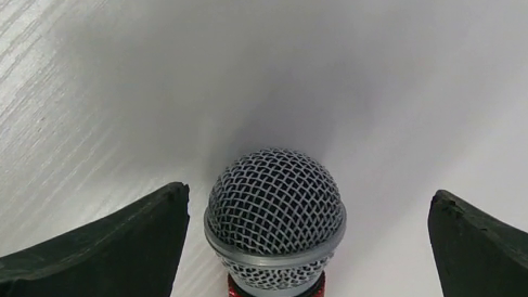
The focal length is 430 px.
The left-right offset of the silver glitter microphone at (274, 217) with respect to the end effector is 1.0 cm to the left.
